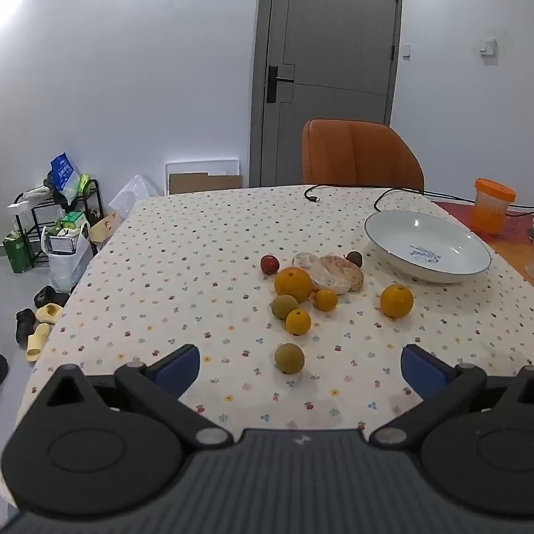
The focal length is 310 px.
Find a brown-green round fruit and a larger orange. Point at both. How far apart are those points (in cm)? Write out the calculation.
Brown-green round fruit: at (290, 358), depth ≈ 25.4 cm
Larger orange: at (292, 280), depth ≈ 32.8 cm
Gap in the image plane ≈ 6.5 cm
Depth gap = 32.8 - 25.4 = 7.4 cm
Total distance = √(gap in the image plane² + depth gap²) = √(6.5² + 7.4²) = 9.8 cm
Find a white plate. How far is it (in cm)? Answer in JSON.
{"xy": [427, 247], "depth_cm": 47.9}
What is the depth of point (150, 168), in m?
1.606
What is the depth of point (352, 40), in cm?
141.5
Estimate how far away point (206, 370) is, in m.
0.254
